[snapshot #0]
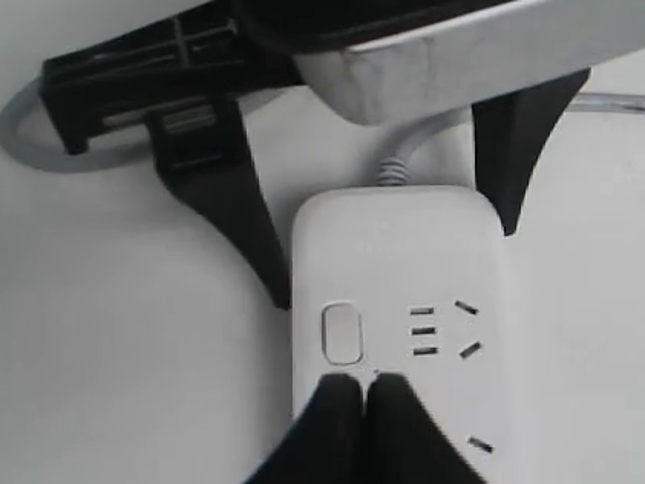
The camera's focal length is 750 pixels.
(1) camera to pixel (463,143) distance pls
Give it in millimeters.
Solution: ~287 millimeters
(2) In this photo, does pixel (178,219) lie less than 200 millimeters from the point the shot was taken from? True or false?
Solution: false
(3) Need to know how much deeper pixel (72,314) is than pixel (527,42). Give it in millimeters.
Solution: ~130 millimeters
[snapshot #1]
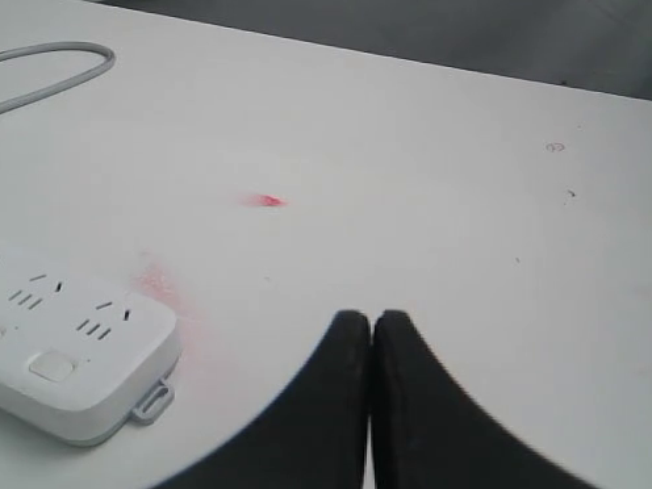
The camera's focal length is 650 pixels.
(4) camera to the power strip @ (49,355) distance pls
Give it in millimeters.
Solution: ~283 millimeters
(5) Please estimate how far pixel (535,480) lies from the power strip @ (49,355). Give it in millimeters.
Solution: ~258 millimeters
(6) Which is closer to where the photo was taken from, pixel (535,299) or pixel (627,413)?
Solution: pixel (627,413)
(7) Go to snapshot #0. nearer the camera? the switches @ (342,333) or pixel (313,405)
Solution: pixel (313,405)
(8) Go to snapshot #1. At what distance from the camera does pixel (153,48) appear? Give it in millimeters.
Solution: ~641 millimeters
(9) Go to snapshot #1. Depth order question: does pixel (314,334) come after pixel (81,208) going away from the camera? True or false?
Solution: false
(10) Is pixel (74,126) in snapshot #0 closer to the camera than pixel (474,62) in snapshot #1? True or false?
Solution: true
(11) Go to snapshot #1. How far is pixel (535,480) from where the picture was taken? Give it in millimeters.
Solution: ~64 millimeters
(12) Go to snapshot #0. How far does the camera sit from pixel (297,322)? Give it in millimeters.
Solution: ~229 millimeters
